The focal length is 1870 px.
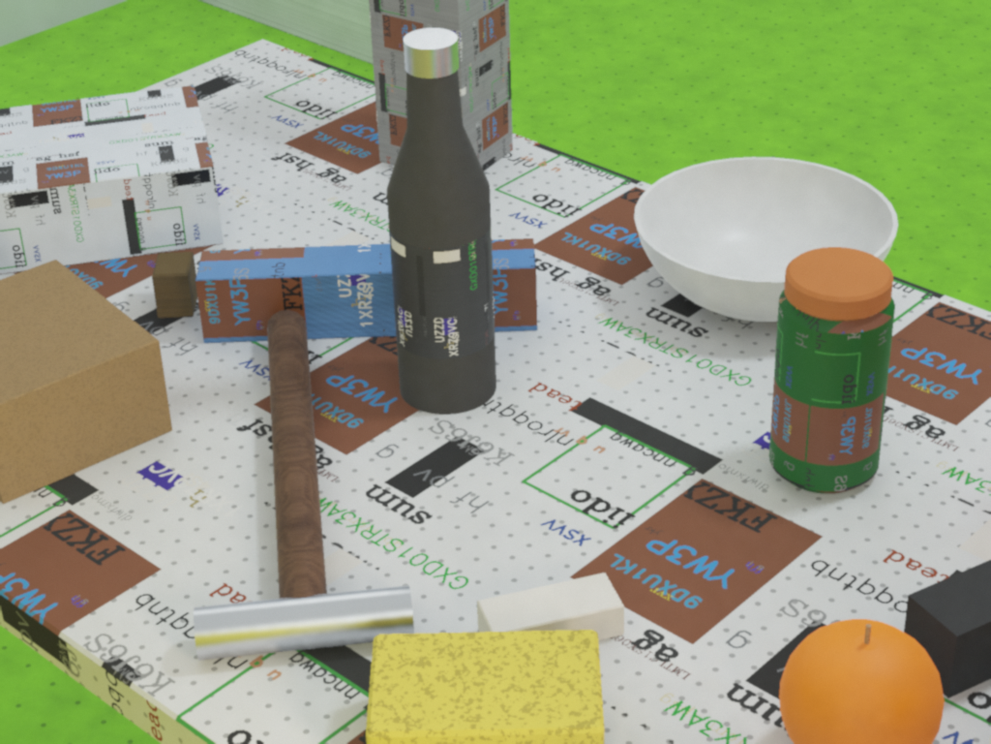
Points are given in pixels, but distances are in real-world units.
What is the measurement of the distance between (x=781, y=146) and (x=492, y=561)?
2390 mm

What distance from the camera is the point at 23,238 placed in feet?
4.21

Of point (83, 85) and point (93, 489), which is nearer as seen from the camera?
point (93, 489)

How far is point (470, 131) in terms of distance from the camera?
4.497 feet

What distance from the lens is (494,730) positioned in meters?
0.85

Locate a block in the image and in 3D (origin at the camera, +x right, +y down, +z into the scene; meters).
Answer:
(175, 285), at (-0.209, -0.057, 1.225)

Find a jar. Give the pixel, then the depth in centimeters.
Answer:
(831, 369), 100.6 centimeters

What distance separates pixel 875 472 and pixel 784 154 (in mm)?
2273

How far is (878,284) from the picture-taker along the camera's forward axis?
996 millimetres

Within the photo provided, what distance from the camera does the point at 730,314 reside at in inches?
46.87

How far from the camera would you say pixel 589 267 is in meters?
1.28

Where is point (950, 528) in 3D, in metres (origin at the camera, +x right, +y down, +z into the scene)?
(0.250, 0.086, 1.029)

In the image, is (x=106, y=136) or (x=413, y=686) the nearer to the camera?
(x=413, y=686)

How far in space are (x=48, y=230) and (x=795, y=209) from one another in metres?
0.51

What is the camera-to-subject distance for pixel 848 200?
49.69 inches

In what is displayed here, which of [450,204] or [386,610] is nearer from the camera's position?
[386,610]

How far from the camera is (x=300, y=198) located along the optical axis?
1.38 metres

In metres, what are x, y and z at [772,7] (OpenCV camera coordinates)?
(0.567, -0.745, 3.829)

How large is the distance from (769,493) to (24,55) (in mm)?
2968
